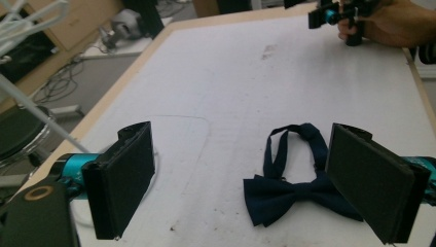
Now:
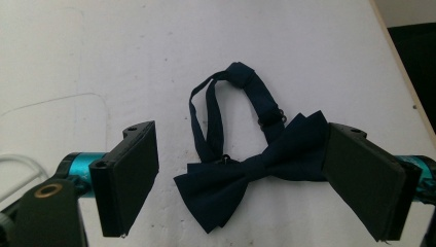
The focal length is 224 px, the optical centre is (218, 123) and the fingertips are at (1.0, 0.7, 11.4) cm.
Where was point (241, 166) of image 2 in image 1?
[293, 185]
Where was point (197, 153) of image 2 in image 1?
[263, 171]
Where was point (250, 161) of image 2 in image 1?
[300, 185]
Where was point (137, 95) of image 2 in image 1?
[232, 127]
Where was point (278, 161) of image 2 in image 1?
[322, 189]
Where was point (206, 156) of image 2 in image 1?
[268, 174]
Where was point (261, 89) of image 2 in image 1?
[321, 143]
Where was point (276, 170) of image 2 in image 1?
[319, 196]
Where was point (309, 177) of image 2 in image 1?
[345, 211]
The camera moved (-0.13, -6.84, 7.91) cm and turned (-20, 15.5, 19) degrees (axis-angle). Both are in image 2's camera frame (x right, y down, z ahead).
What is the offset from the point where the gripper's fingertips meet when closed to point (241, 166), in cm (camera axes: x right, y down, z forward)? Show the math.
In image 1: (293, 185)
Lens distortion: small
Corrected for the turn = (293, 185) rotated by (20, -15.5, -19) degrees = (232, 89)
Parallax in y = 89 - 166 = -77 px
Pixels from centre = 89 - 123 = -34 px
Depth = (focal length * move down - pixels from centre * move ahead) / parallax = (224 * (-6.84) - (-34) * 7.91) / (-77) = (-1532.16 - (-268.94)) / (-77) = -1263.22 / (-77) = 16.4 cm
Right of the camera = (x - centre x) * depth / focal length = (241 - 218) * 16.4 / 224 = 1.7 cm
Down from the camera = (y - centre y) * depth / focal length = (166 - 123) * 16.4 / 224 = 3.1 cm
Offset = (right, down, depth) - fingertips = (1.7, 3.1, 16.4) - (1.0, 0.7, 11.4) = (0.7, 2.4, 5.0) cm
Is that point where the fingertips would close? no
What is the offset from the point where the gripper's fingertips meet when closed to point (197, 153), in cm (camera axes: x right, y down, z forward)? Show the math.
In image 1: (263, 171)
Lens distortion: small
Corrected for the turn = (263, 171) rotated by (20, -15.5, -19) degrees = (202, 86)
Parallax in y = 86 - 153 = -67 px
Pixels from centre = 86 - 123 = -37 px
Depth = (focal length * move down - pixels from centre * move ahead) / parallax = (224 * (-6.84) - (-37) * 7.91) / (-67) = (-1532.16 - (-292.67)) / (-67) = -1239.49 / (-67) = 18.5 cm
Right of the camera = (x - centre x) * depth / focal length = (197 - 218) * 18.5 / 224 = -1.7 cm
Down from the camera = (y - centre y) * depth / focal length = (153 - 123) * 18.5 / 224 = 2.5 cm
Offset = (right, down, depth) - fingertips = (-1.7, 2.5, 18.5) - (1.0, 0.7, 11.4) = (-2.7, 1.8, 7.1) cm
Is that point where the fingertips would close? no
